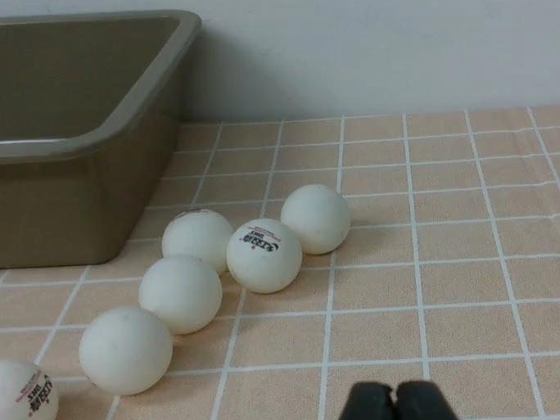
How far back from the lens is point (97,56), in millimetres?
563 mm
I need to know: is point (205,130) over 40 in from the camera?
no
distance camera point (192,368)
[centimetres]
35.9 cm
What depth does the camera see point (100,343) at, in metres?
0.331 m
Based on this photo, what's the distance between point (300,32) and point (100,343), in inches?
12.0 in
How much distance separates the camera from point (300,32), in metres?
0.551 m
